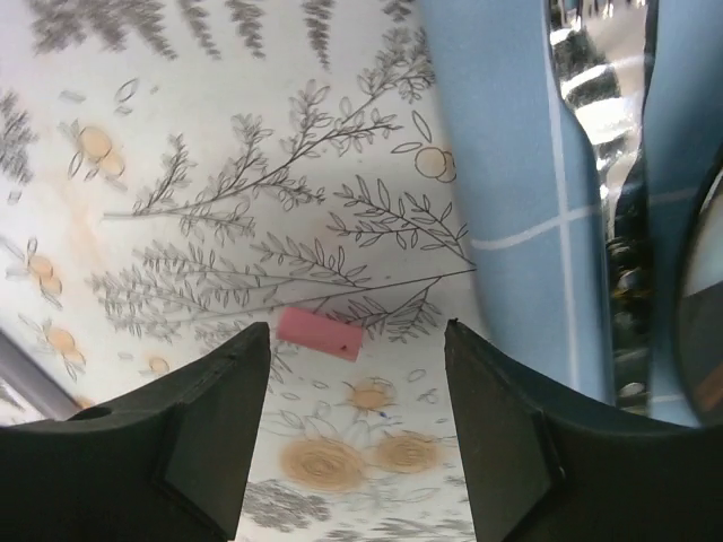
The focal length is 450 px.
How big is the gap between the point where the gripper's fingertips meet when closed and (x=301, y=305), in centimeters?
2.6

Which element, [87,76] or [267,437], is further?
[267,437]

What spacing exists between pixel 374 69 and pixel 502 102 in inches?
1.37

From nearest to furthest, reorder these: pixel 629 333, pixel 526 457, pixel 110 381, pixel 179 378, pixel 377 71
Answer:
pixel 526 457 → pixel 179 378 → pixel 377 71 → pixel 629 333 → pixel 110 381

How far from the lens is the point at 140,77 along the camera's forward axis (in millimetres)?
126

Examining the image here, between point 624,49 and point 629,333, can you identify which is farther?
point 629,333

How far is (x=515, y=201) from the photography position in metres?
0.125

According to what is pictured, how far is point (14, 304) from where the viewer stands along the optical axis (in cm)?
17.8

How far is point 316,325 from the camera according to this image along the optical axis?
0.163 meters

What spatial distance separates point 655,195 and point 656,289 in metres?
0.029

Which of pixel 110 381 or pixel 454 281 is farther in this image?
pixel 110 381

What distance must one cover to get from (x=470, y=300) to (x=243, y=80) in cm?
10.0

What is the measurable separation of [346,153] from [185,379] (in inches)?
3.03

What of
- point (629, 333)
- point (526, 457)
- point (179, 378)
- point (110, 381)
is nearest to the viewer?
point (526, 457)

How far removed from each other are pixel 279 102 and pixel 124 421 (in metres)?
0.094

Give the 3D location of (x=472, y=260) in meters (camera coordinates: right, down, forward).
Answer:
(0.036, -0.005, 0.146)

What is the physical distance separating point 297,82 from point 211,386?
84 mm

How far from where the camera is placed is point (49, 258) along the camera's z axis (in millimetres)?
164

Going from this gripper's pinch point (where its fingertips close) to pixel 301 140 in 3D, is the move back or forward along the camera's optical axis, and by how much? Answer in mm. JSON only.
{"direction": "back", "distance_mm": 18}

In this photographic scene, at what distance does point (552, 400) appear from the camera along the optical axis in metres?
0.083

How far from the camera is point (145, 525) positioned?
68 millimetres

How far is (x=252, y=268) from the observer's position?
0.513 feet

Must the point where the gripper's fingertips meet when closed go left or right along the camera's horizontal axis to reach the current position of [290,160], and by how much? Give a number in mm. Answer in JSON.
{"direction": "left", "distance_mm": 20}

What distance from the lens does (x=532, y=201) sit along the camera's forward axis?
12.5 centimetres

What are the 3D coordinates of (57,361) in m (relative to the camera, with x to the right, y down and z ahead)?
(-0.134, 0.038, 0.193)

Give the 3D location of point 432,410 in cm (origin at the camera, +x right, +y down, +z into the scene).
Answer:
(2.9, 5.6, 18.3)

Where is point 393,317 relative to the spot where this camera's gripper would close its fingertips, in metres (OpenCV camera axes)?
(0.013, -0.004, 0.012)
